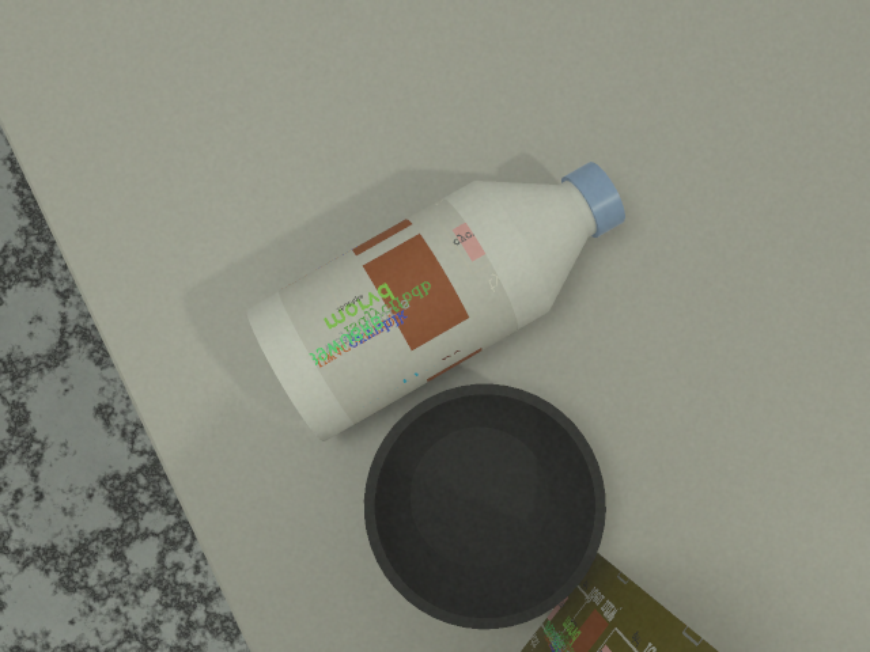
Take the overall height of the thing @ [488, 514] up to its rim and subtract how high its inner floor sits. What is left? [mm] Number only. 31
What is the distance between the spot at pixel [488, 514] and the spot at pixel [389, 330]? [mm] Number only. 105
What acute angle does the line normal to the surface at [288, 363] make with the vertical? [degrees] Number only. 1
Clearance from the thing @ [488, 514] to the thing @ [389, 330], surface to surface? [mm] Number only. 6
